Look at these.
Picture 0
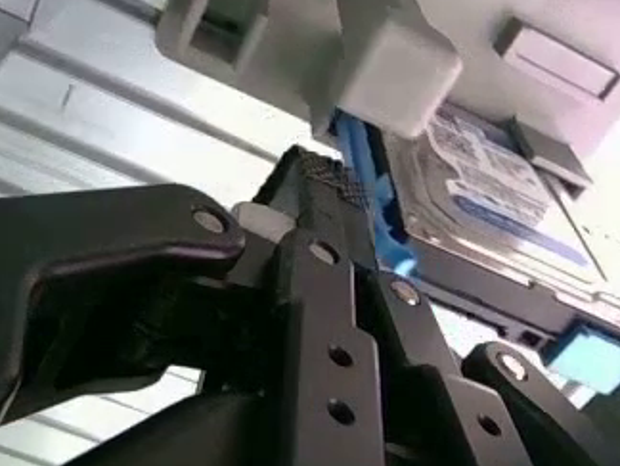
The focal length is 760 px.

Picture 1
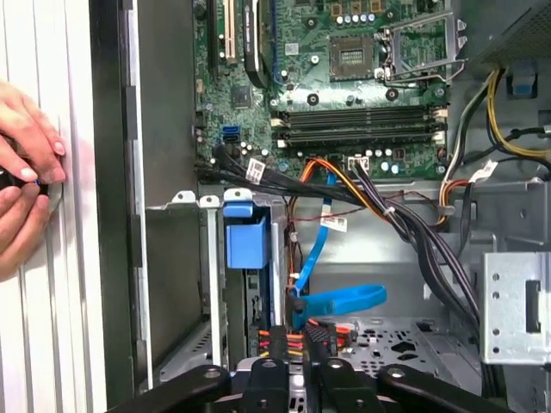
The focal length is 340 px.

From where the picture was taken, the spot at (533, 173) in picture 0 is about 337mm away.
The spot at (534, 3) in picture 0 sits 344mm from the camera.
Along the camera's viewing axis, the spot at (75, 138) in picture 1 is 393mm out.
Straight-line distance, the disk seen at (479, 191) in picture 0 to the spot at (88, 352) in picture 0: 210mm.
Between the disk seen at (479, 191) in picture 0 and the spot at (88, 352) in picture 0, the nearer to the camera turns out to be the spot at (88, 352) in picture 0.
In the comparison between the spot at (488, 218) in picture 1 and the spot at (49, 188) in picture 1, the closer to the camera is the spot at (488, 218) in picture 1.
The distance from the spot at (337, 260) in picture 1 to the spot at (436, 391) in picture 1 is 257mm.
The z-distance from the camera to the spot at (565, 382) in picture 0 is 473mm.
